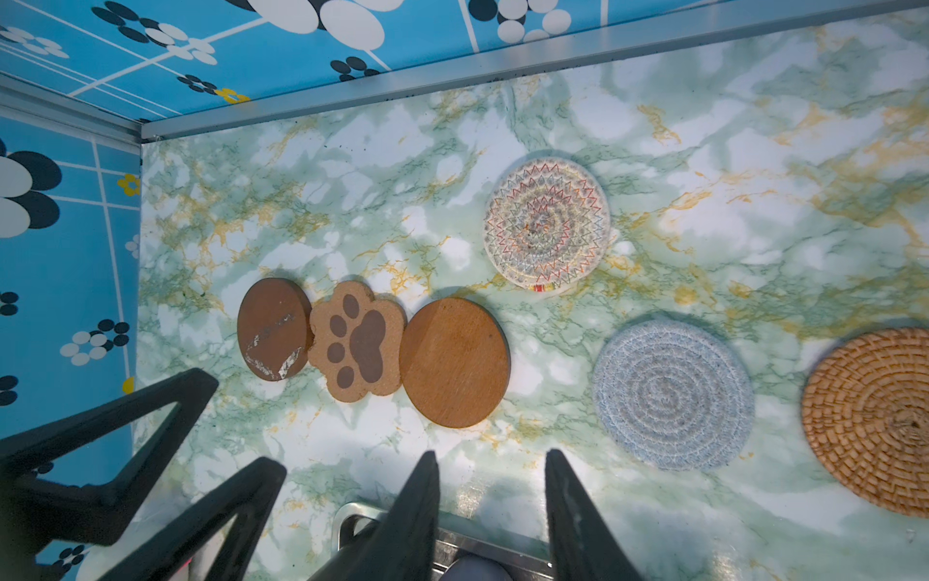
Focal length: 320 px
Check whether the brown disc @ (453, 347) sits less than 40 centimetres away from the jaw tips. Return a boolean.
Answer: True
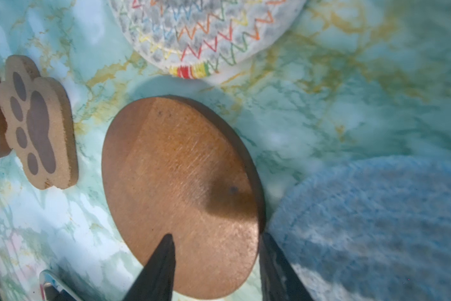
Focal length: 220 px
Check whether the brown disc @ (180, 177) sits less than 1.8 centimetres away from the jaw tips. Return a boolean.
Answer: False
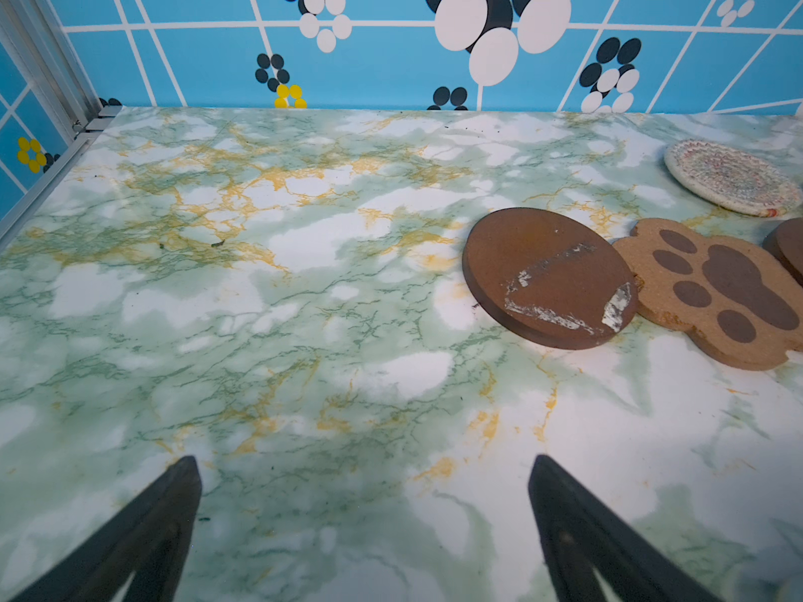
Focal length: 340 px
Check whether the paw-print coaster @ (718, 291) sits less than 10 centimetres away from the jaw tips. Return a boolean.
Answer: False
